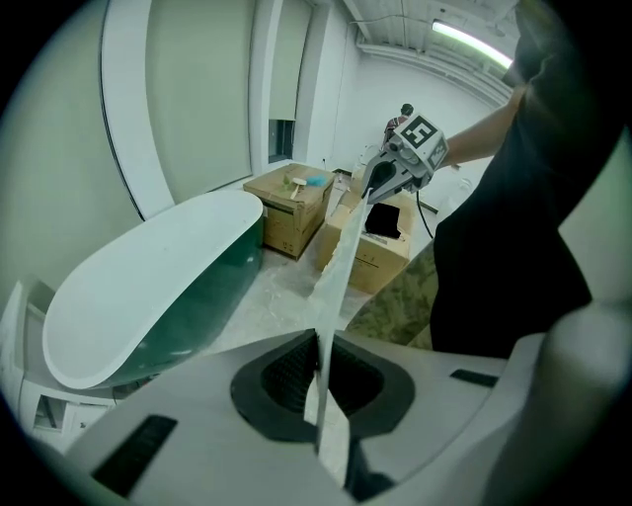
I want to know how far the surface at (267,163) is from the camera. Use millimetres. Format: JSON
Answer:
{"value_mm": 1405}
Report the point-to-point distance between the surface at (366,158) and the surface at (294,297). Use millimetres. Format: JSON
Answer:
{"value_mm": 3189}
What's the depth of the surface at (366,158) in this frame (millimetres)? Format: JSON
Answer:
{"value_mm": 2802}
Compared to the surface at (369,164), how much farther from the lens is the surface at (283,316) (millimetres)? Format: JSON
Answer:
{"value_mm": 688}
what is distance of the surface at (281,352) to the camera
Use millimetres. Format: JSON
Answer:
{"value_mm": 73}
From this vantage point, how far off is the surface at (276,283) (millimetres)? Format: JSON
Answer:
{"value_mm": 1141}
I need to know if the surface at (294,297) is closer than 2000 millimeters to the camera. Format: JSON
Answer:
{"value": true}
